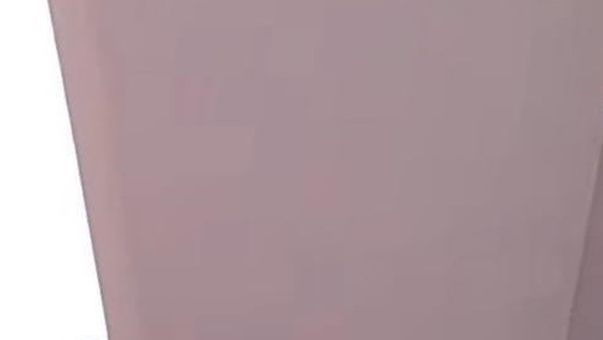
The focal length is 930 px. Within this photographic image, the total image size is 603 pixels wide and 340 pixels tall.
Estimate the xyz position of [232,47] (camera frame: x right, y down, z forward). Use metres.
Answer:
(-0.146, -0.253, 1.958)

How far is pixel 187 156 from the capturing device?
6.929ft

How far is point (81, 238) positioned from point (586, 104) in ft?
3.32

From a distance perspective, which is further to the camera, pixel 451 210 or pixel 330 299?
pixel 330 299

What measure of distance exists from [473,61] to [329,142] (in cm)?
41.1

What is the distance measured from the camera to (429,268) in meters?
1.83

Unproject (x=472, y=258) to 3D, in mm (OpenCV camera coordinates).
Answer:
(309, 164, 1750)

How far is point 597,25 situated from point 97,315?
37.36 inches

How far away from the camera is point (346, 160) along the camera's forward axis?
6.265ft

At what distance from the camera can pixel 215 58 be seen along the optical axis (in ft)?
6.52

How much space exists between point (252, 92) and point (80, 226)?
4.924 ft

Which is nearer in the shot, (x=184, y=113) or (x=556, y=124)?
(x=556, y=124)

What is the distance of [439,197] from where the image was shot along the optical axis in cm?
176.7

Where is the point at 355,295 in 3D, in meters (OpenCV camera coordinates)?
(0.113, 0.269, 1.995)

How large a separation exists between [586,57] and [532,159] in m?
0.27

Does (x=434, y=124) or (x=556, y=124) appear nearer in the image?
(x=556, y=124)

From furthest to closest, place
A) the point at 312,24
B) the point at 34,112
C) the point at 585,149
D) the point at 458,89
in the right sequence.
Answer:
1. the point at 312,24
2. the point at 458,89
3. the point at 585,149
4. the point at 34,112

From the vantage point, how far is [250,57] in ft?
6.40

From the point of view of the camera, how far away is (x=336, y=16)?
1816mm

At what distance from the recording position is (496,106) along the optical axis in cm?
159.5

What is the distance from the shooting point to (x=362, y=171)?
189.9 cm

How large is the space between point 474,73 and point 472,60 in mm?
23

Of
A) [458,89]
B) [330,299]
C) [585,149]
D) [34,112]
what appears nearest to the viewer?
[34,112]
